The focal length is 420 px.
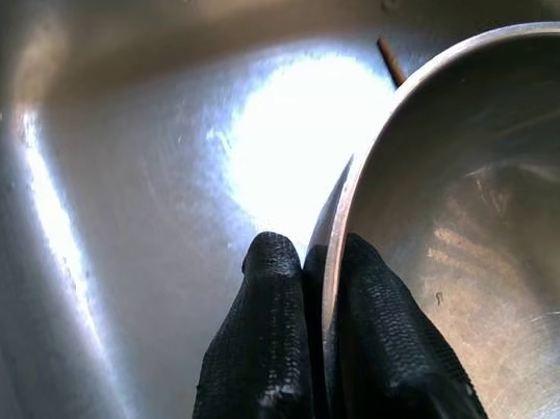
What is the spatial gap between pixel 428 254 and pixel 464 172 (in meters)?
0.026

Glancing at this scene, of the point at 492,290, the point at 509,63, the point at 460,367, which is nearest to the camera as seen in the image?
the point at 460,367

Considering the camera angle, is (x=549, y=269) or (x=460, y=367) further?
(x=549, y=269)

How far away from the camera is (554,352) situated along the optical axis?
0.400 ft

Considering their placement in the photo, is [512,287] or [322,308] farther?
[512,287]

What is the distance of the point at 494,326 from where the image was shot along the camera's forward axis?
0.122m

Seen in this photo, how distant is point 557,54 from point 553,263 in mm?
61

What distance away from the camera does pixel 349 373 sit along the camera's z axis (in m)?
0.069

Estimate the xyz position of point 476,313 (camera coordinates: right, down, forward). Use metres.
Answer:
(0.057, 0.030, 0.122)

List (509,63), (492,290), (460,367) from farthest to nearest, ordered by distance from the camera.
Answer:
(492,290), (509,63), (460,367)

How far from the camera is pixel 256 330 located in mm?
64

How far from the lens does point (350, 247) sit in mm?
82

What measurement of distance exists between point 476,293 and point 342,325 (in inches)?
2.67

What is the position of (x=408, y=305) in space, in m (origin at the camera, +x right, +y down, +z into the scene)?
(0.021, 0.015, 0.068)

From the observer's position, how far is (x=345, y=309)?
0.073m

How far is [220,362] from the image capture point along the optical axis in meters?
0.061

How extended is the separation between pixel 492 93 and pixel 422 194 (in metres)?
0.031

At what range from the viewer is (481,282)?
4.86 inches

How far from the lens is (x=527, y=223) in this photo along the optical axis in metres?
0.127

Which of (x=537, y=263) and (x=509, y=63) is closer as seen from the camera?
(x=509, y=63)

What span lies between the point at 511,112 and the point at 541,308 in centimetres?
5.8

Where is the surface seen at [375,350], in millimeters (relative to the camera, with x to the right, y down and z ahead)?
(14, 21, 64)
